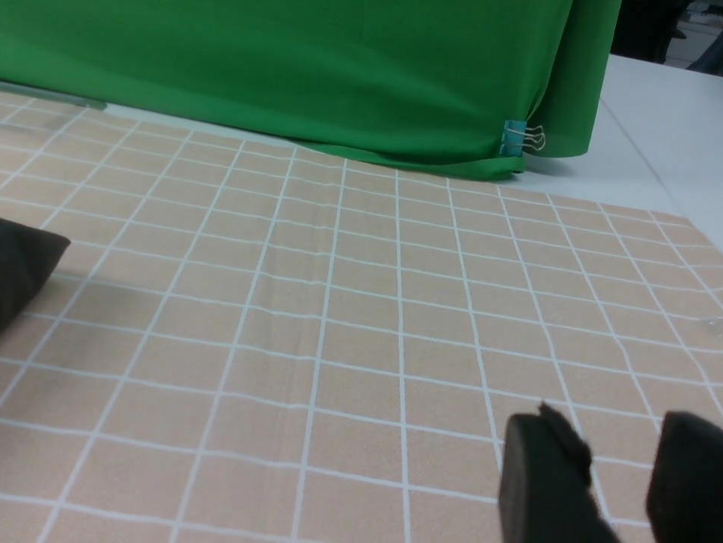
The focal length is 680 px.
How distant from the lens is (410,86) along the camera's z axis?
2.057 ft

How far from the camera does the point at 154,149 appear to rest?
21.75 inches

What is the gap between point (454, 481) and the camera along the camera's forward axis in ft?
1.014

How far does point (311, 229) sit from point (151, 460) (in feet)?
0.753

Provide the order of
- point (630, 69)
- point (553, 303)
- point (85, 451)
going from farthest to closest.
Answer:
point (630, 69) > point (553, 303) > point (85, 451)

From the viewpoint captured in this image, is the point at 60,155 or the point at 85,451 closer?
the point at 85,451

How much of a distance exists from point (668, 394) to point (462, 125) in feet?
1.092

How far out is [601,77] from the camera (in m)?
0.643

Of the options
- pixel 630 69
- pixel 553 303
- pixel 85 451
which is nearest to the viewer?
pixel 85 451

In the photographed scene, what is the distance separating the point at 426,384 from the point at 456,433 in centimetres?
3.6

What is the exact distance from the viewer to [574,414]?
1.191 feet

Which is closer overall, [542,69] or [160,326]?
[160,326]

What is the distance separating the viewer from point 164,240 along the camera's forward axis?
44.0 cm

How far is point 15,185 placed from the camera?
1.532ft

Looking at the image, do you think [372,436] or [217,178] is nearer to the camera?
[372,436]

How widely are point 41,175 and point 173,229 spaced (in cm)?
11.5

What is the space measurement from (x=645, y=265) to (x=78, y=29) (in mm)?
530

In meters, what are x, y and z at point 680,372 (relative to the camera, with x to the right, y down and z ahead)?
(0.193, 0.061, 0.417)

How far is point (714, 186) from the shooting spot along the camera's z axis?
713 mm

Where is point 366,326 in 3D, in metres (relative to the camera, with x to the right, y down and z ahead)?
(0.003, 0.032, 0.399)

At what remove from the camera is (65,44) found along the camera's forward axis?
631mm

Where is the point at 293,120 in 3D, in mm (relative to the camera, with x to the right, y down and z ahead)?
(-65, -143, 649)

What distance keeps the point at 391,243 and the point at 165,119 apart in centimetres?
25.7
